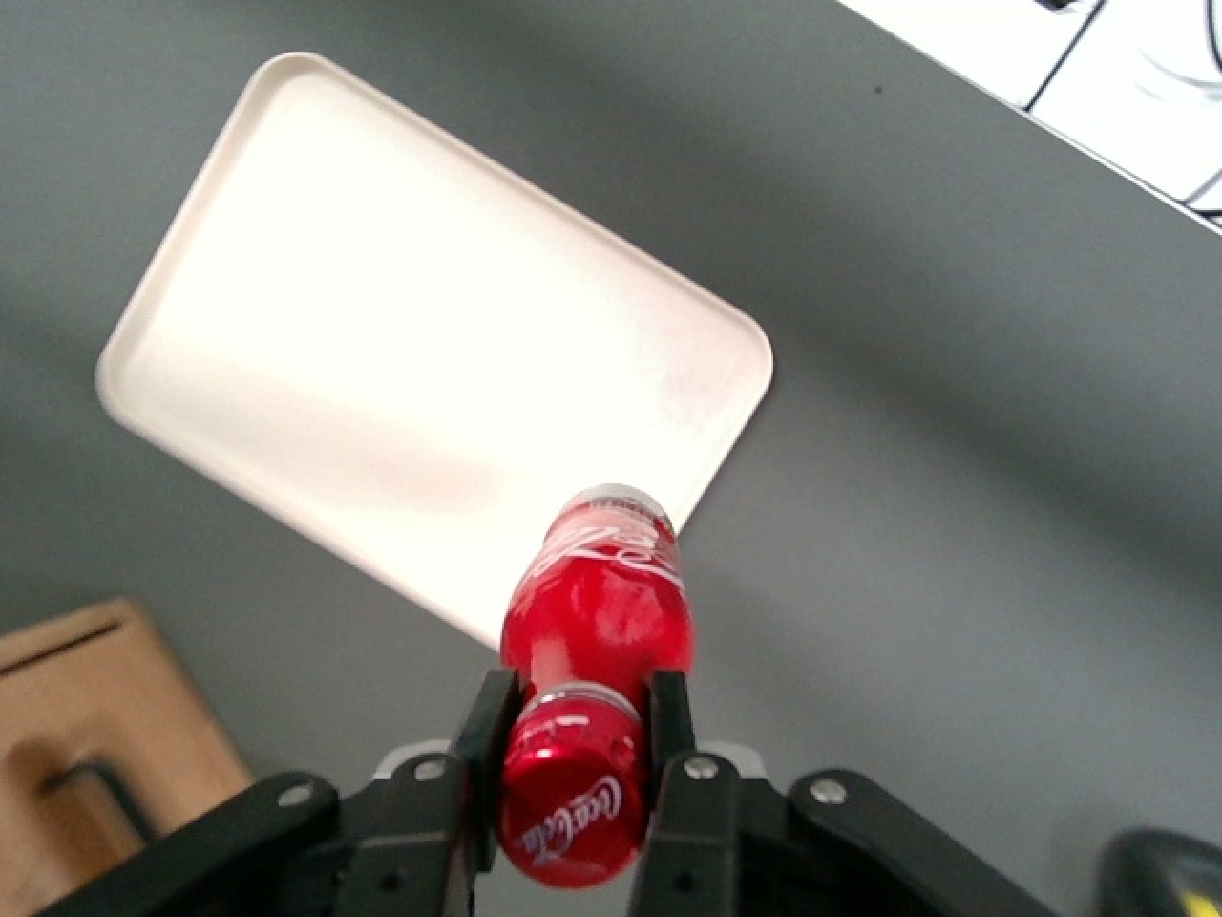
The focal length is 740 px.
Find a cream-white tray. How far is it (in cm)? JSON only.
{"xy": [379, 335], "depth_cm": 48.2}
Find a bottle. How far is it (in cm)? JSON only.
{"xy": [596, 619], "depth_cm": 16.0}
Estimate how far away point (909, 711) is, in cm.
49.8
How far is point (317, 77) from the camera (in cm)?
47.1
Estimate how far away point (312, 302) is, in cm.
48.1
